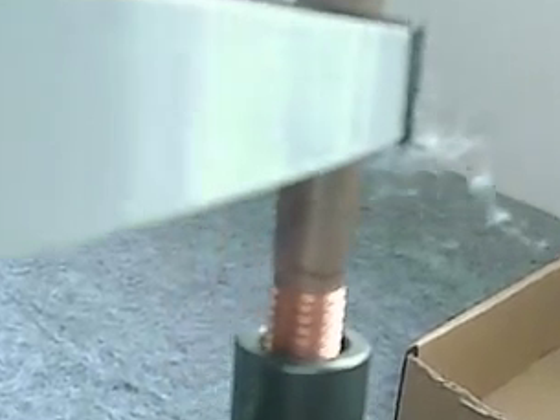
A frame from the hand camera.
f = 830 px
Give me the difference in range between the spot at (212, 305) and the black cylindrical sleeve @ (298, 400), the first being farther.
Roughly 292 mm
Which is nearer to us in this shot, the spot at (50, 77) or the spot at (296, 162)?
The spot at (50, 77)
i need the depth for the spot at (179, 252)
Roughly 438 mm
